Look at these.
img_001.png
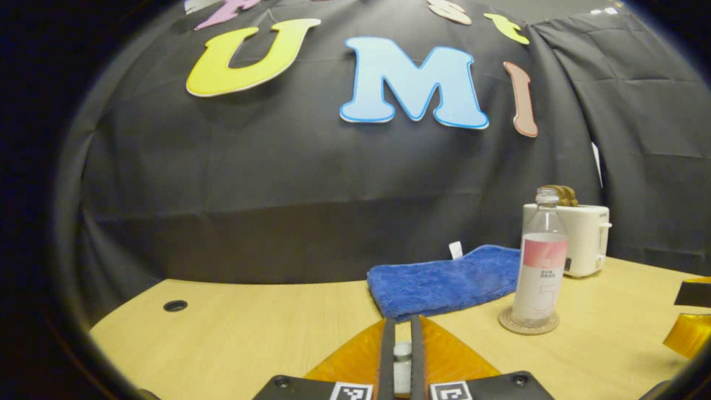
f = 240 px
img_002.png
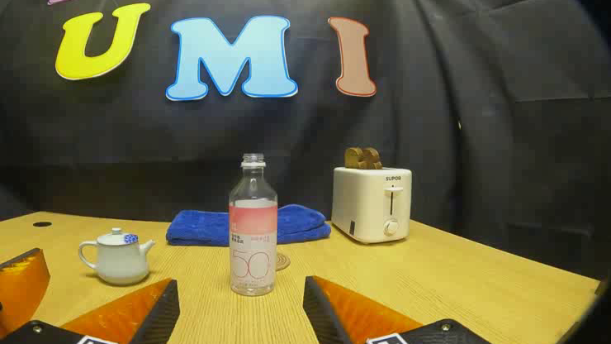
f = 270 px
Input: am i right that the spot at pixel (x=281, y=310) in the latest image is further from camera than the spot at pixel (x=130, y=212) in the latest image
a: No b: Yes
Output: a: No
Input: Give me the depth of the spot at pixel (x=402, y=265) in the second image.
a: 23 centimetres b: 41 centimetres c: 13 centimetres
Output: b: 41 centimetres
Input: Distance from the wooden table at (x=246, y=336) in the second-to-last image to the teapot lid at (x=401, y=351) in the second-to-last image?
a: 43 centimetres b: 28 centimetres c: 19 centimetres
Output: b: 28 centimetres
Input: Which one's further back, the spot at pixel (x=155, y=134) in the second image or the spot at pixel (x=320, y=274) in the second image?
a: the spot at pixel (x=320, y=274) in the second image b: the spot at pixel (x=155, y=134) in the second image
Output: b: the spot at pixel (x=155, y=134) in the second image
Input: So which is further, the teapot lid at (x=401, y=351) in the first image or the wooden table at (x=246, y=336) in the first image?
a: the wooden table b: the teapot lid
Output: a: the wooden table
